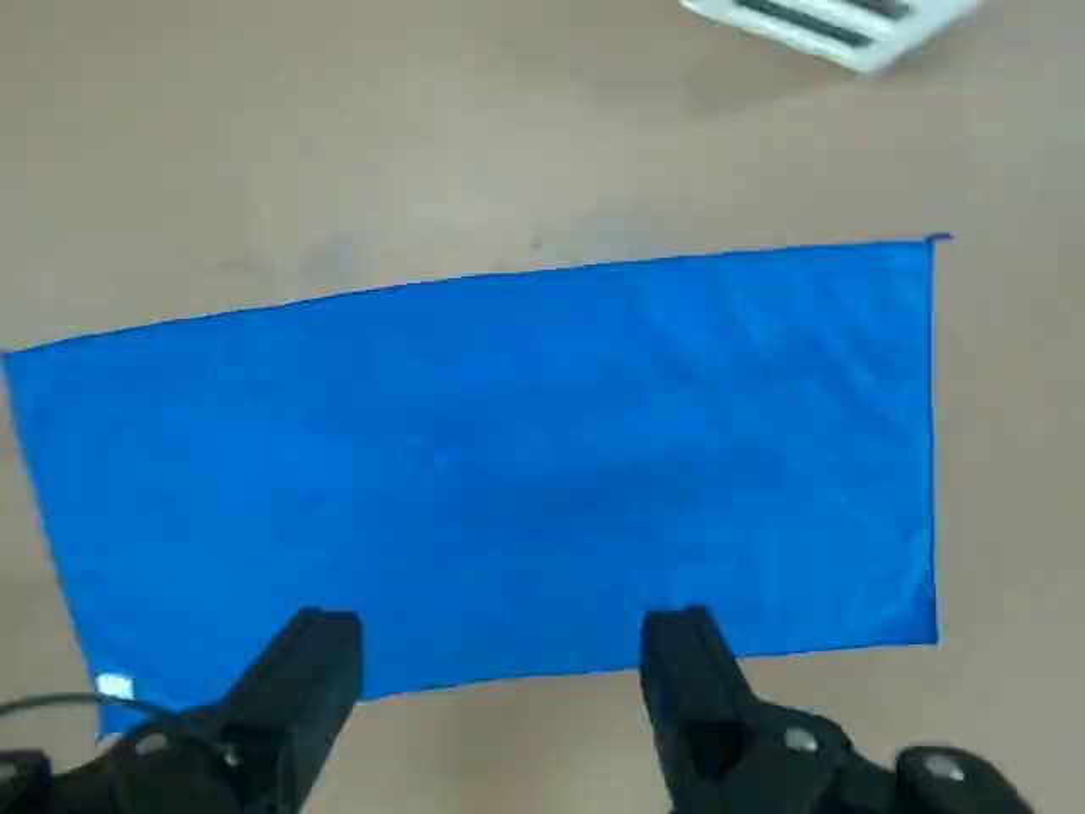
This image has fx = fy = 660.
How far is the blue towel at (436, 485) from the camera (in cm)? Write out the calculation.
Physical span ≈ 73.6 cm
Edge pixels: (44, 525), (931, 436)
Span in the image = √((931 − 44)² + (525 − 436)²) = 891 px
Distance = focal length × physical span ÷ span in the image = 660 × 73.6 ÷ 891 = 54.5 cm
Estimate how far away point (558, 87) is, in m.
0.49
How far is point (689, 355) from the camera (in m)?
0.52
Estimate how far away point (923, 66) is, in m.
0.48
